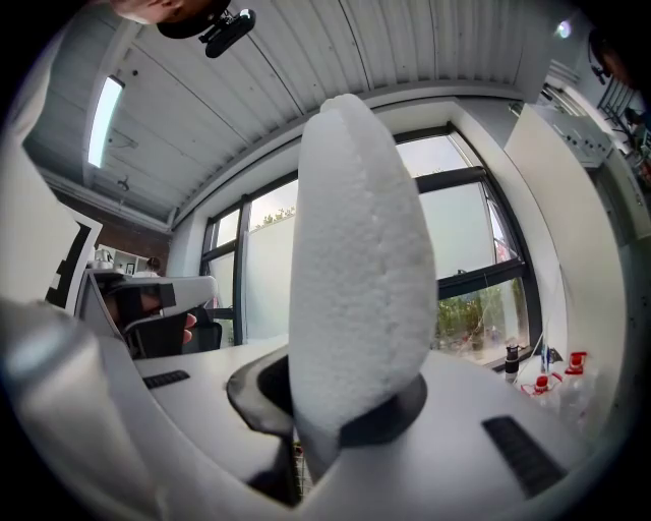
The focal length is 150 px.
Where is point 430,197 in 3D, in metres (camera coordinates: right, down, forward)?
(0.830, -0.480, 1.082)

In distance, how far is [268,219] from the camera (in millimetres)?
1678

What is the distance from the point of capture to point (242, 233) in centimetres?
170.0

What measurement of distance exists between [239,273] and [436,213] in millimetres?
1985

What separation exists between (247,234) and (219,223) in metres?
0.972

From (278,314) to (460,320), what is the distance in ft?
5.117

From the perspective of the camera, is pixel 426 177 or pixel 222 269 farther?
pixel 222 269

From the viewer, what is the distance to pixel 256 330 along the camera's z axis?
1.388 m

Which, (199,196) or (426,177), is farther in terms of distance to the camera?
(199,196)

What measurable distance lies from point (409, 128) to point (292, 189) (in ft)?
4.655

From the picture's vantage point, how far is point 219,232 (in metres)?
2.136

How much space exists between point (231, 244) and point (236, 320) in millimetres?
936

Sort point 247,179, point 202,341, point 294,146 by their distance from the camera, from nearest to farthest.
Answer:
point 202,341 < point 294,146 < point 247,179

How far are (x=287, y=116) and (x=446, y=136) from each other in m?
1.672

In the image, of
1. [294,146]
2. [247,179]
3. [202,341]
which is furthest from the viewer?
[247,179]

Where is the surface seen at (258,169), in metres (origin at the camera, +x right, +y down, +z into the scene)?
(-0.803, -0.991, 1.522)

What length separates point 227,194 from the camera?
1779mm

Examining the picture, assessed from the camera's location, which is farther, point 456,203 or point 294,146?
point 294,146

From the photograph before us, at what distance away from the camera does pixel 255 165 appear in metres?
1.488

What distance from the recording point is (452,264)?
3.198 ft

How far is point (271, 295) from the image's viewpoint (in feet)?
4.617

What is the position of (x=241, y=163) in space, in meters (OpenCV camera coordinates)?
(-1.022, -1.084, 1.482)

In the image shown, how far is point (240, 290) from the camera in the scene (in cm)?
150.3
